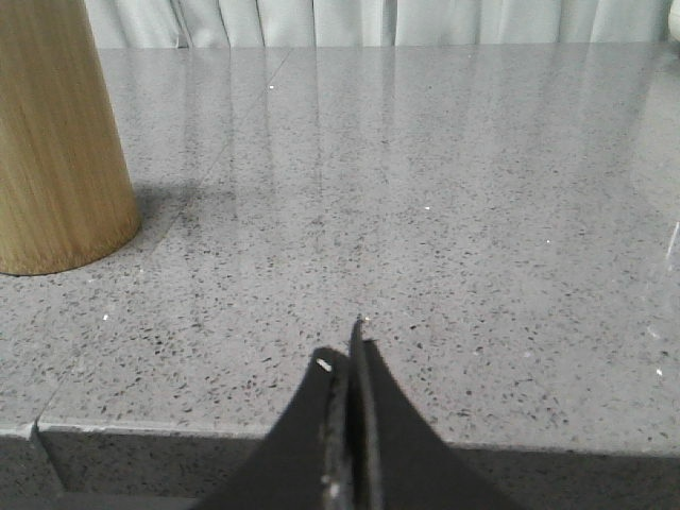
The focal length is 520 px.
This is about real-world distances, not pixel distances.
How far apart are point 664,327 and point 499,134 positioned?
0.763 ft

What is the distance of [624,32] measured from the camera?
0.689 meters

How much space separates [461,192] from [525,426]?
0.180m

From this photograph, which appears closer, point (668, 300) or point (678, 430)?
point (678, 430)

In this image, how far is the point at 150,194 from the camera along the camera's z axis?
340 millimetres

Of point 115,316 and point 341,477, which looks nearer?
point 341,477

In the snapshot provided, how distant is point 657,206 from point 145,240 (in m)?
0.293

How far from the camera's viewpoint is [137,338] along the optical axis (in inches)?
8.69

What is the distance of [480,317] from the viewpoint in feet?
0.742

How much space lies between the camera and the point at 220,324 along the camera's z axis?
22.7 cm

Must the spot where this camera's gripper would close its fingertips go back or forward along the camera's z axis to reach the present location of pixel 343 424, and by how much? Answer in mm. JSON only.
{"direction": "back", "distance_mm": 27}

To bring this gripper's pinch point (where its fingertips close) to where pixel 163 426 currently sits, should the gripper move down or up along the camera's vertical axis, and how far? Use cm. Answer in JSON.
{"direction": "down", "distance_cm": 3.1}

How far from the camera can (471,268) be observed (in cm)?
25.9

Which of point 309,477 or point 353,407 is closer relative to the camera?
point 309,477

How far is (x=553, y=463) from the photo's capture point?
0.172 meters

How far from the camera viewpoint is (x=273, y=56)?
2.224 feet

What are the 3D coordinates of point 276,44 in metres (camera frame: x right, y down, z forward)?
(-0.082, -0.274, 0.725)

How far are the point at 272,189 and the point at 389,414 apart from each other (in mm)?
270

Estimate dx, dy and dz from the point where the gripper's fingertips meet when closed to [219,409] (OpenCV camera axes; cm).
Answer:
(-4.5, 2.7, 7.1)

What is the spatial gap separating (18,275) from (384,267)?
0.182m

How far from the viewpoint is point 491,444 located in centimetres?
17.2

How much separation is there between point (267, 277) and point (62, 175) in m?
0.105

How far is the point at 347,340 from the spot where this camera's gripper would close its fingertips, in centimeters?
10.0

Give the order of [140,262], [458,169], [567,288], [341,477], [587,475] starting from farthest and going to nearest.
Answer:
[458,169], [140,262], [567,288], [587,475], [341,477]

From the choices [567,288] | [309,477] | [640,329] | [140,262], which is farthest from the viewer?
[140,262]

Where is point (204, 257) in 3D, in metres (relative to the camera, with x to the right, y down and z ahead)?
(-0.069, 0.008, 0.273)

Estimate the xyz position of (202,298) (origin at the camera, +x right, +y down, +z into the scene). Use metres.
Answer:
(-0.062, 0.026, 0.244)
